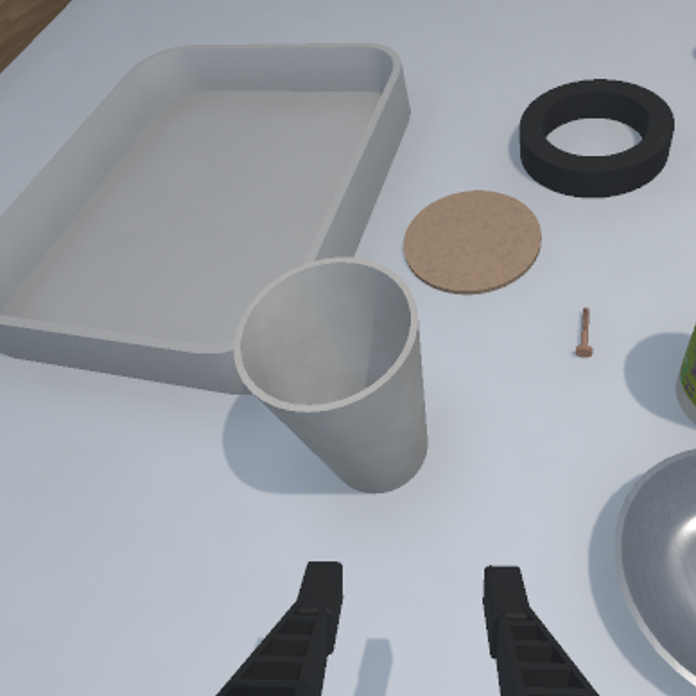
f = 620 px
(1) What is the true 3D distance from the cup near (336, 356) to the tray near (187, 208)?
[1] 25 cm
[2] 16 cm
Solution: [1] 25 cm
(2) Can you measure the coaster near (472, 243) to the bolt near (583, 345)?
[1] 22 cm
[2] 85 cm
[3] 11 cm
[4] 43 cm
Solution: [3] 11 cm
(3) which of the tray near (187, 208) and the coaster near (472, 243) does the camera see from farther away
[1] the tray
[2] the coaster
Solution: [1] the tray
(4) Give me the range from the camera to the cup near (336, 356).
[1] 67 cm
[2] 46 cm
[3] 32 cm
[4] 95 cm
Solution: [3] 32 cm
